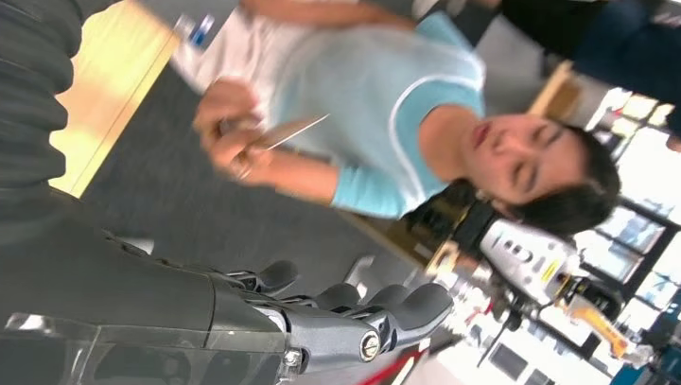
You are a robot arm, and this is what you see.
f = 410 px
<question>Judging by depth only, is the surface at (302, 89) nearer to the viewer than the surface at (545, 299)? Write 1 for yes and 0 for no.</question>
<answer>1</answer>
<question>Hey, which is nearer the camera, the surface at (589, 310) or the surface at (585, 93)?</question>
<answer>the surface at (589, 310)</answer>
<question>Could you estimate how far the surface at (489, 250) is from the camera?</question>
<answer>1.82 m</answer>
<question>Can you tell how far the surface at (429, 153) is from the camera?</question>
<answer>0.73 m</answer>
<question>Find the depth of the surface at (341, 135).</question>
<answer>0.80 m</answer>
